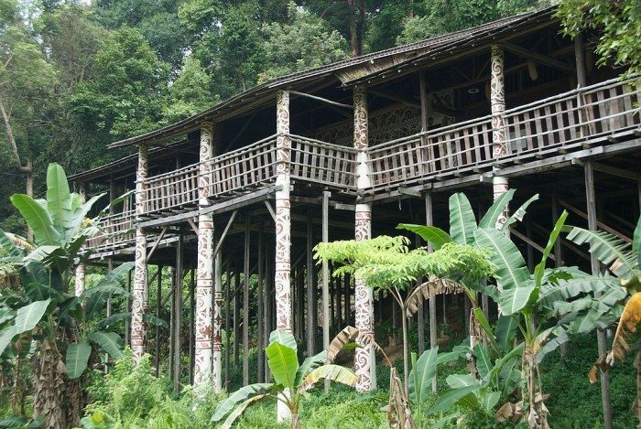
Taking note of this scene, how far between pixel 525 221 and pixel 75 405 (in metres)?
9.59

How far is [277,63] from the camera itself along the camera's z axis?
3238 centimetres

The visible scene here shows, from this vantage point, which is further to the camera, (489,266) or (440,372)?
(440,372)

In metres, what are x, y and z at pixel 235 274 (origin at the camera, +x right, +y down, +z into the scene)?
(-2.54, 1.81, 22.30)

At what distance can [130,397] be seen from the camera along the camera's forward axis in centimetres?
1344

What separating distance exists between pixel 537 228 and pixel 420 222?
8.29 feet

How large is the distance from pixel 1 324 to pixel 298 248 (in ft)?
26.2

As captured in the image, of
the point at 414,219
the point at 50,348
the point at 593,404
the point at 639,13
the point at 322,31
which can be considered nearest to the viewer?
the point at 639,13

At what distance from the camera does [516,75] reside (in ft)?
51.7

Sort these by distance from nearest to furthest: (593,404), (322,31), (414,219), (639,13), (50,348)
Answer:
(639,13) → (593,404) → (50,348) → (414,219) → (322,31)

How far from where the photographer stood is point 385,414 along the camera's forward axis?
37.1ft

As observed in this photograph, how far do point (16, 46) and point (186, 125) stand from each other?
17805 mm

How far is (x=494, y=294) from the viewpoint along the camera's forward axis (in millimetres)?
10188

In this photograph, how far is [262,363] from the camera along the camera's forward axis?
60.0 ft

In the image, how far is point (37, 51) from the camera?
104 ft

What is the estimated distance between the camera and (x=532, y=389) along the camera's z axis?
9.26 m

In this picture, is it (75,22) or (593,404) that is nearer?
(593,404)

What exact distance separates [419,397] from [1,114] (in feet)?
89.7

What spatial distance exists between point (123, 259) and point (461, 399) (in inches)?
591

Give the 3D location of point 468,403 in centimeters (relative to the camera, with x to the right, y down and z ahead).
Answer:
(201, 257, 1011)

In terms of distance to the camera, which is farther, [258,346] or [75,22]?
[75,22]

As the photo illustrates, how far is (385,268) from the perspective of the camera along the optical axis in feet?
31.5

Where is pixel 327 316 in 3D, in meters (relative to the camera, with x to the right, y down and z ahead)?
(0.13, 1.91, 13.96)
